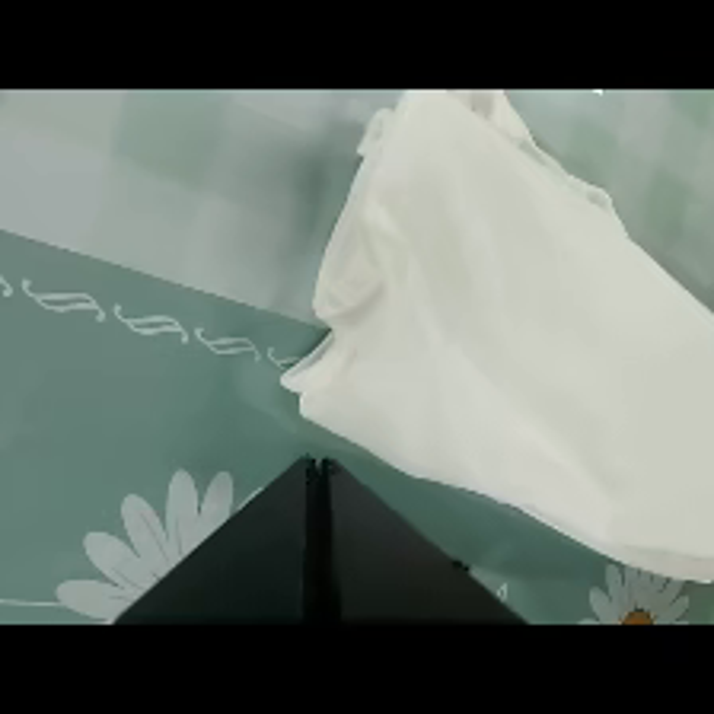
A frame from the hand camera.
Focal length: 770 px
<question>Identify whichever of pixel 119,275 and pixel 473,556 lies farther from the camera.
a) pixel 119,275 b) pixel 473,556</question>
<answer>b</answer>
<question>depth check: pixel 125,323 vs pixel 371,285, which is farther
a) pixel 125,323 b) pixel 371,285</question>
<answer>b</answer>
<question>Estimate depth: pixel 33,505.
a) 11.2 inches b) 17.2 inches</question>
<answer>a</answer>
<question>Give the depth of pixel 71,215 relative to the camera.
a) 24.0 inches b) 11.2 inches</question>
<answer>b</answer>
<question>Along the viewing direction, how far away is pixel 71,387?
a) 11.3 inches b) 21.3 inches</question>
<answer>a</answer>
